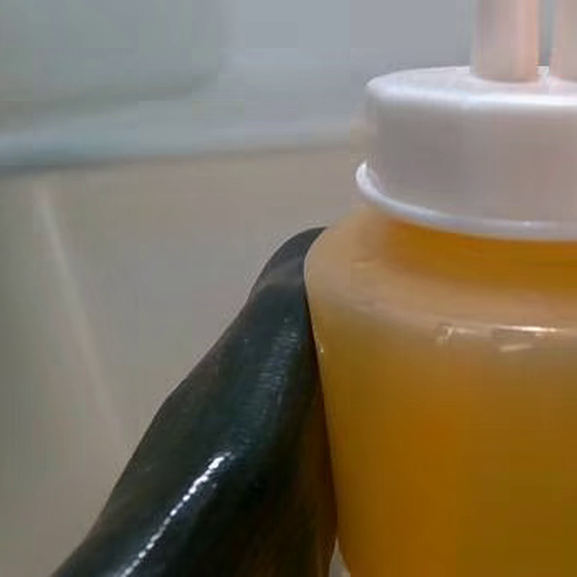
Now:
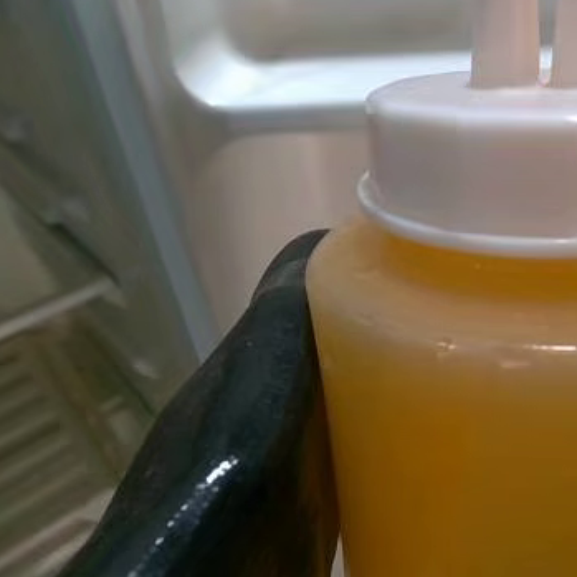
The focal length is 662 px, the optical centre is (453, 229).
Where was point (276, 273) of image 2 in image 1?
on the gripper
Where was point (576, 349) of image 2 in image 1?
moved
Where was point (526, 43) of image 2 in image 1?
moved
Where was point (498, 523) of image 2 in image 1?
moved
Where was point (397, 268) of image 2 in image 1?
moved
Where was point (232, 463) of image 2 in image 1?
on the gripper
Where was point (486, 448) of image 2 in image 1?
moved
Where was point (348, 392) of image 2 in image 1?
on the gripper
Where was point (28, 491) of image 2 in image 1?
out of view
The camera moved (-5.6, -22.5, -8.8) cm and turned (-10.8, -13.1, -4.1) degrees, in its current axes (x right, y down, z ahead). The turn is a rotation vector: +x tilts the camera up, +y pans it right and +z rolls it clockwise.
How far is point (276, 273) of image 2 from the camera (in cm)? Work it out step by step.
In image 1: it moves with the camera, so can't triangulate
Depth by eye ≈ 7.1 cm
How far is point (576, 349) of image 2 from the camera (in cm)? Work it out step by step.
In image 1: it moved, so can't triangulate
Depth by eye ≈ 5.2 cm
